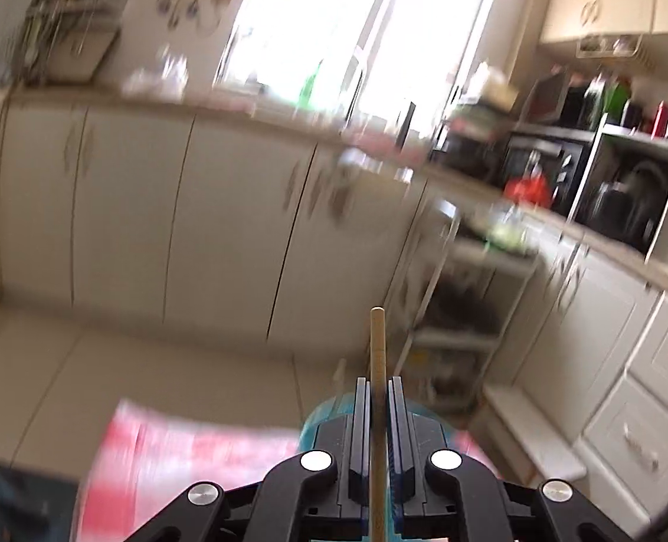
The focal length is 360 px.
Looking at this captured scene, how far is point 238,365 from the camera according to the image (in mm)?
1164

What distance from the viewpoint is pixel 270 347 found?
1241 millimetres

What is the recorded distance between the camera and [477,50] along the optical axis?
1423 millimetres

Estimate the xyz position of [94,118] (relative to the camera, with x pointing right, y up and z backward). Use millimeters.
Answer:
(-724, 462, -838)

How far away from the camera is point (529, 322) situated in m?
1.02

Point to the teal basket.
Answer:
(323, 414)

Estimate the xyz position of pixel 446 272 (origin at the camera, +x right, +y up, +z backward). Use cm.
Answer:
(37.3, -0.3, -116.9)

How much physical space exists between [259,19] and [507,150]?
4.205ft

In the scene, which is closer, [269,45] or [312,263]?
[312,263]

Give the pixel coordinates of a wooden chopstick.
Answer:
[377,503]

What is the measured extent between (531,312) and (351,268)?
599 mm

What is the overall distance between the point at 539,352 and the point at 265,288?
88.3 centimetres

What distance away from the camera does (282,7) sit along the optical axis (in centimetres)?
129.4

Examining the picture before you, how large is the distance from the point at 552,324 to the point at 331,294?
0.71 meters

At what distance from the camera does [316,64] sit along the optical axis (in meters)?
1.43

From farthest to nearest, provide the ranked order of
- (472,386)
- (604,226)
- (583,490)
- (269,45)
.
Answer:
(269,45) > (472,386) > (604,226) > (583,490)

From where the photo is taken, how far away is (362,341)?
1.29 m

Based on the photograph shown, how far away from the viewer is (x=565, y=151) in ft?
3.71

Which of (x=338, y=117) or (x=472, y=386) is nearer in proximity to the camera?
(x=472, y=386)
